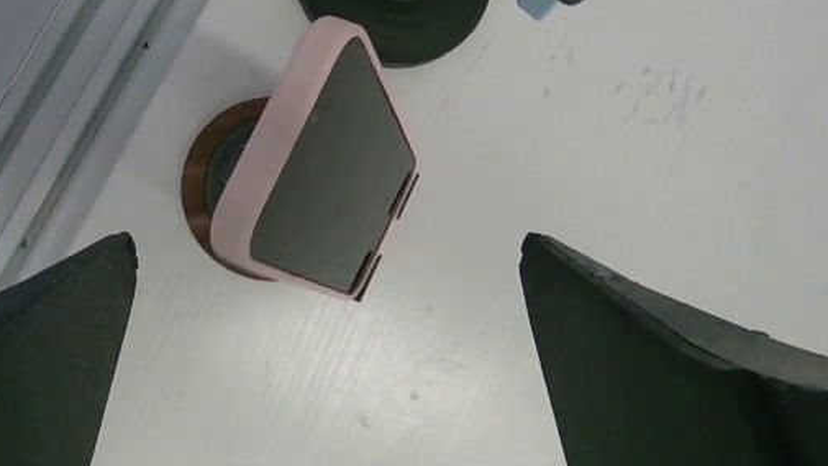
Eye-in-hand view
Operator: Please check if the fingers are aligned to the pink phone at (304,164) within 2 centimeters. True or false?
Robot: True
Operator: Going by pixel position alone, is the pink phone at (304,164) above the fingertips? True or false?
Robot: True.
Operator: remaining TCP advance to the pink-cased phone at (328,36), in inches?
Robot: Approx. 1.9 inches.
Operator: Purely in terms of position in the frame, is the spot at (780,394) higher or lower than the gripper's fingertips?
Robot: In the frame, the spot at (780,394) appears lower than the gripper's fingertips.
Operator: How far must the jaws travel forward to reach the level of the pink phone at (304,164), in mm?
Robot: Around 29 millimeters to go.
